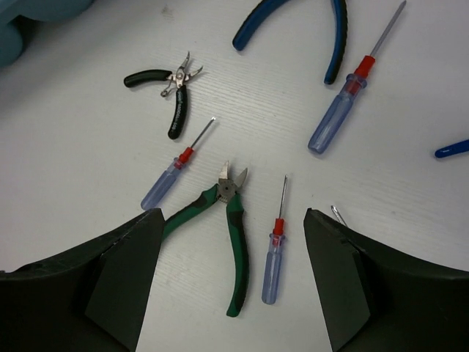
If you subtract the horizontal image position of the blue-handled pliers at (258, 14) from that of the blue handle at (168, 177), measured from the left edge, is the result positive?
no
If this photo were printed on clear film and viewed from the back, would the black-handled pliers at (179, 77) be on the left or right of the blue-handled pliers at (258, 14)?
right
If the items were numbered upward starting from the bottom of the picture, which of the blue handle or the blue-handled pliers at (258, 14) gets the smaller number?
the blue handle
